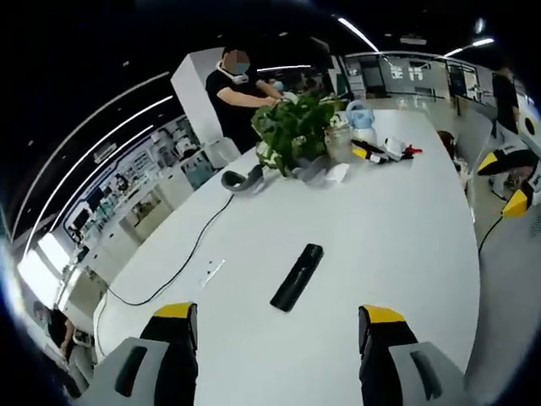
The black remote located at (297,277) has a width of 4.1 cm.
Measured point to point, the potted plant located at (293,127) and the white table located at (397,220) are 40.9 cm apart.
